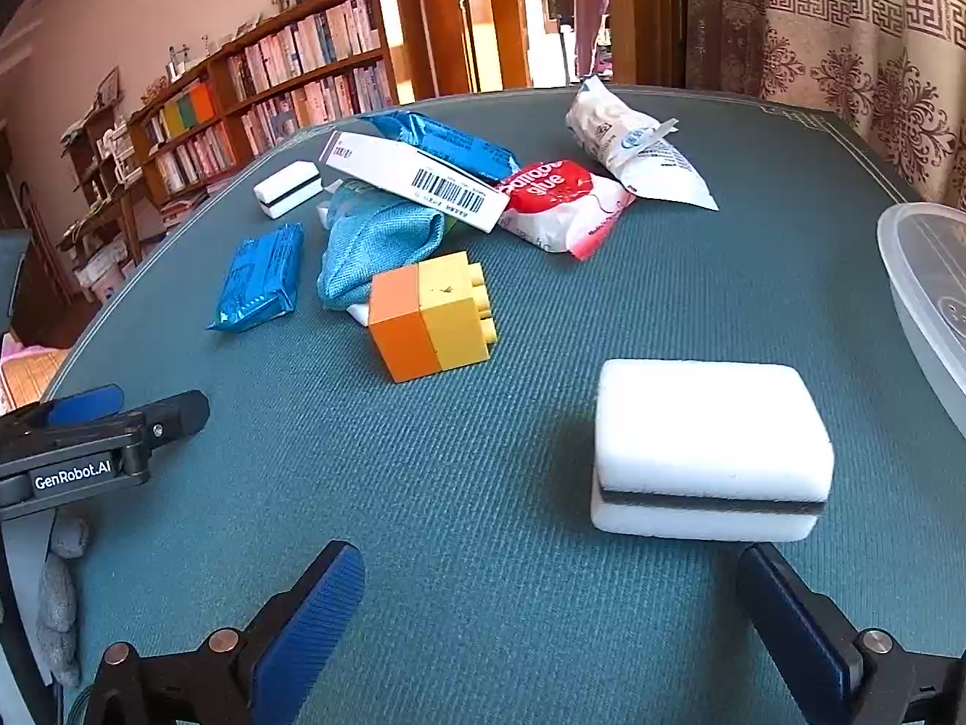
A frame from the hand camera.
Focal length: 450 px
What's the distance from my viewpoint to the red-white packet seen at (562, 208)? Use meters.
0.194 meters
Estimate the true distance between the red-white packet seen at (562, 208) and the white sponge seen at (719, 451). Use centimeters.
14.9 centimeters
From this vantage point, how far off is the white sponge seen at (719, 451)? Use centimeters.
9.3 centimeters
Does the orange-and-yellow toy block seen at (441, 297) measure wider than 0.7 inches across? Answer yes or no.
yes
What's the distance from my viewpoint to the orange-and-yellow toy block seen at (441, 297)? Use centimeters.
14.6 centimeters
